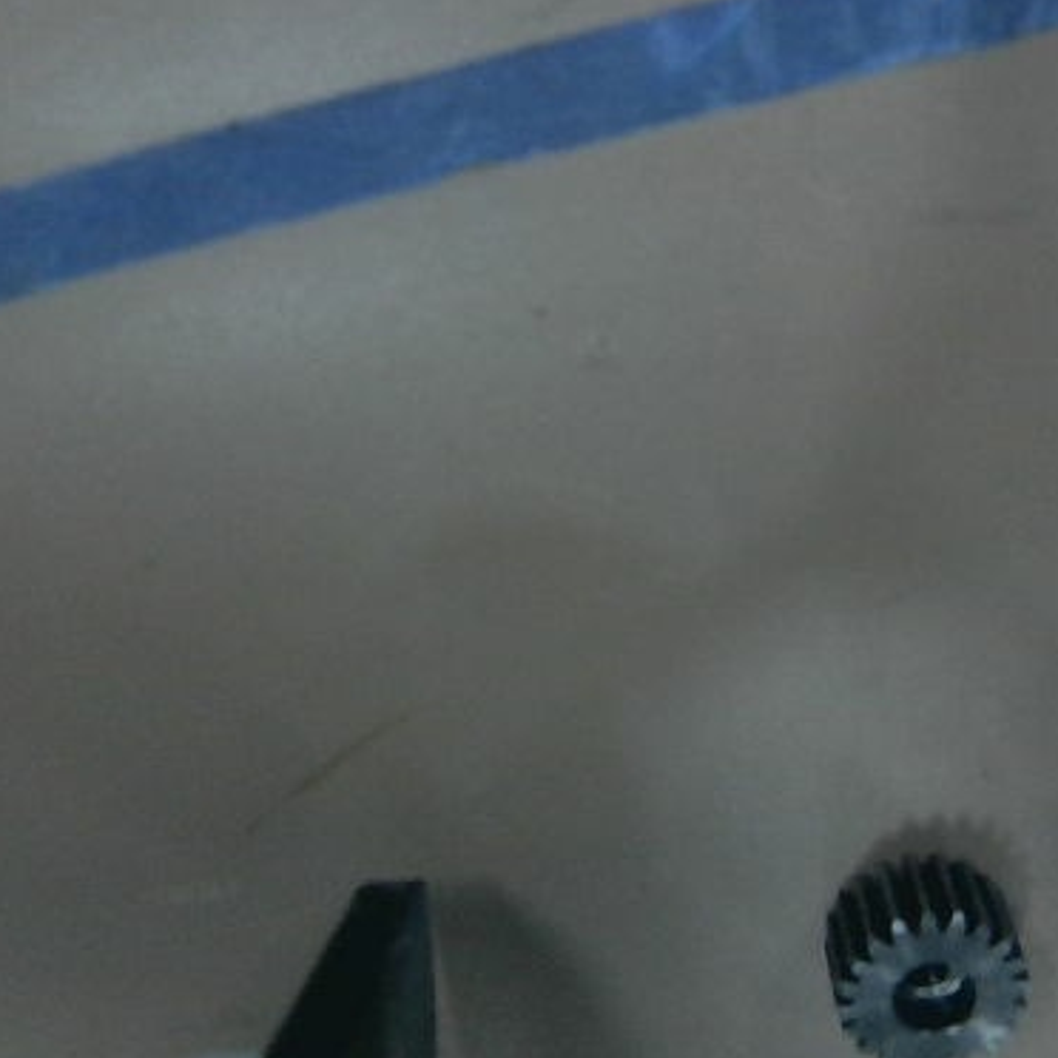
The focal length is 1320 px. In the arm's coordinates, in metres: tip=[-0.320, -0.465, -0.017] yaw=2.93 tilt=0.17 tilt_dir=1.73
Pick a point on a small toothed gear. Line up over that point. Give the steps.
Small toothed gear: pixel (925, 959)
Where the gripper would land: (823, 904)
Offset right in the picture ≈ 0.010 m
Offset up in the picture ≈ 0.002 m
Picture right, in the arm's axes = (cos(yaw), sin(yaw)) = (cos(2.93), sin(2.93)) = (-0.978, 0.210)
Picture up, in the arm's axes = (-sin(yaw), cos(yaw)) = (-0.210, -0.978)
Move = offset right × picture right + offset up × picture up = 0.010 × (-0.978, 0.210) + 0.002 × (-0.210, -0.978) = (-0.010, 0.000) m
Target = tip + move = (-0.320, -0.465) + (-0.010, 0.000) = (-0.330, -0.465) m
Length of the move = √((-0.010)² + 0.000²) = 0.010 m
Lined up before moving (within 0.02 m)? 0.010 < 0.02, so yes
